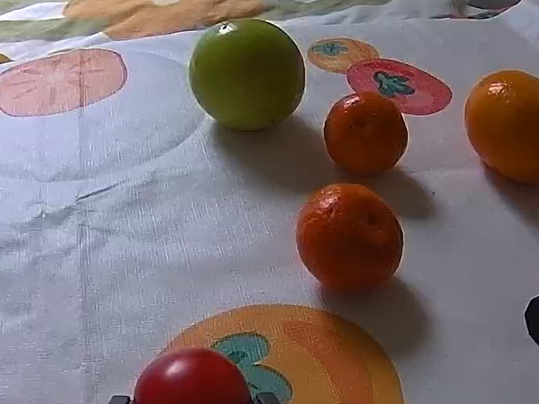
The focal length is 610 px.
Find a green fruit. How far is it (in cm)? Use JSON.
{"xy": [247, 71], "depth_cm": 25.9}
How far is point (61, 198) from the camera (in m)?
0.256
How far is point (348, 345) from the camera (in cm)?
19.9
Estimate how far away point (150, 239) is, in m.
0.237
